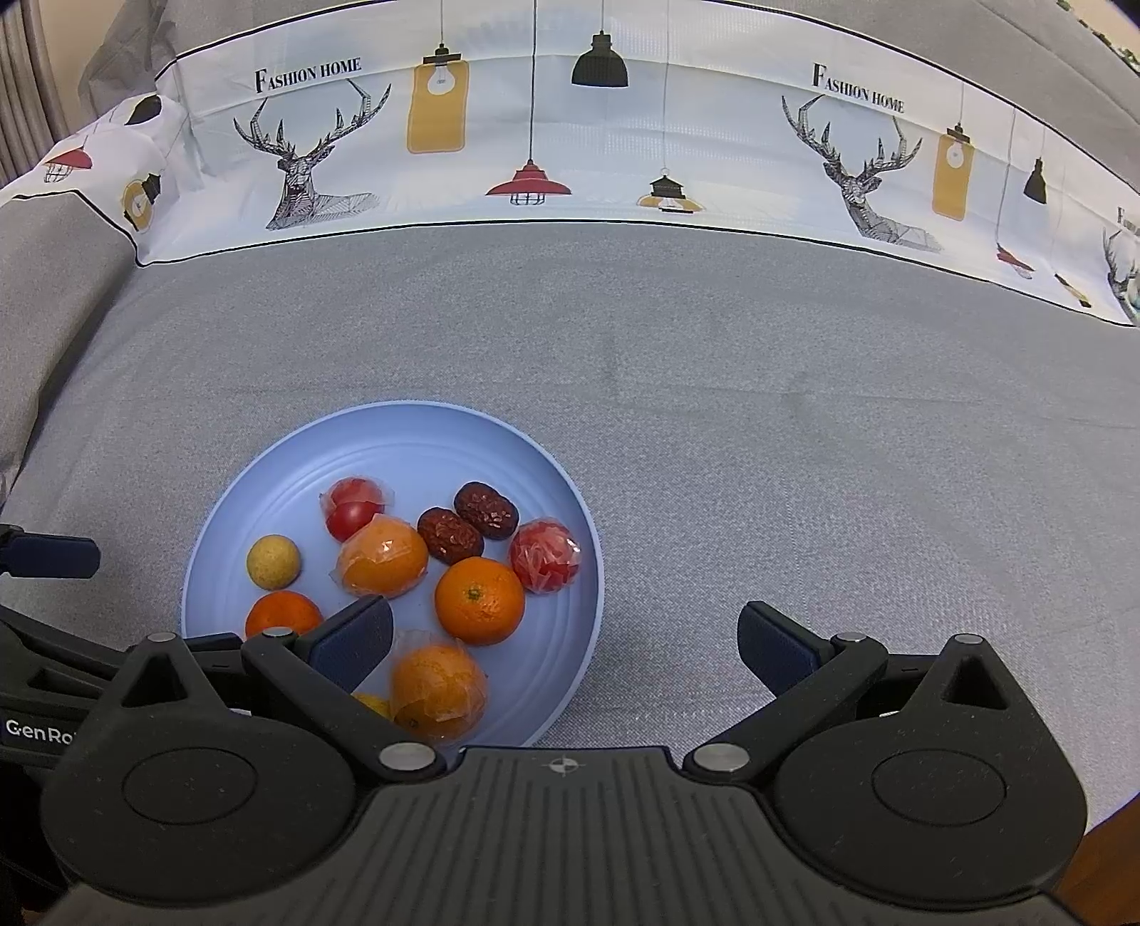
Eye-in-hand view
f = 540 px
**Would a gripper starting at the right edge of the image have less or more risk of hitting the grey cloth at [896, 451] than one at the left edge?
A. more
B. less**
A

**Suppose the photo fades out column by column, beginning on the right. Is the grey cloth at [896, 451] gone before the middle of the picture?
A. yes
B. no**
A

